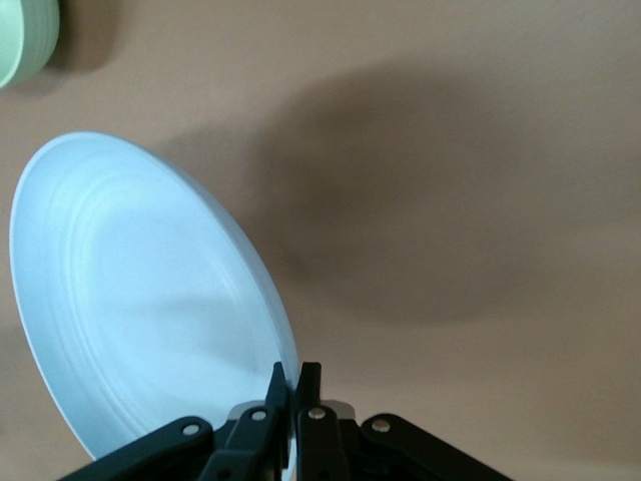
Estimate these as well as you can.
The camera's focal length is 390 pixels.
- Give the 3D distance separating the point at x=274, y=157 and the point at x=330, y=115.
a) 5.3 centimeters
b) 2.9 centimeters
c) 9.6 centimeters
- a
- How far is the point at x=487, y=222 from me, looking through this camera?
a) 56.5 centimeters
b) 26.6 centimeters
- b
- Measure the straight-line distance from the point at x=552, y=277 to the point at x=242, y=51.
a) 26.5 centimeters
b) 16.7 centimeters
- a
